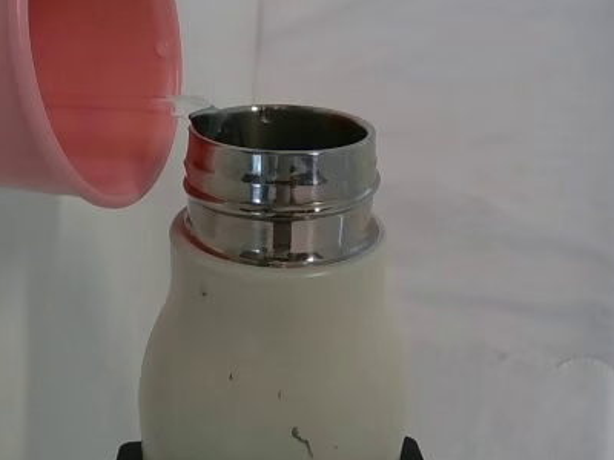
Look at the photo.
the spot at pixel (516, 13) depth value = 48.2cm
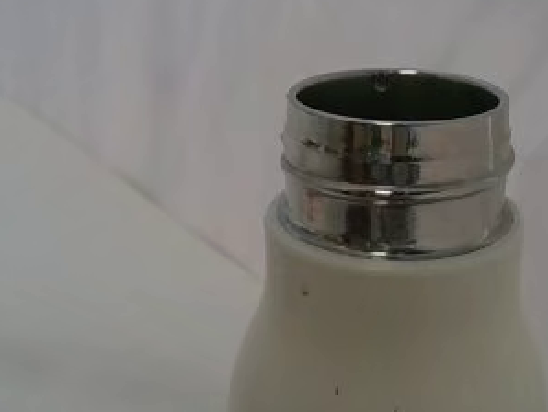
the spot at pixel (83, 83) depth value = 61.4cm
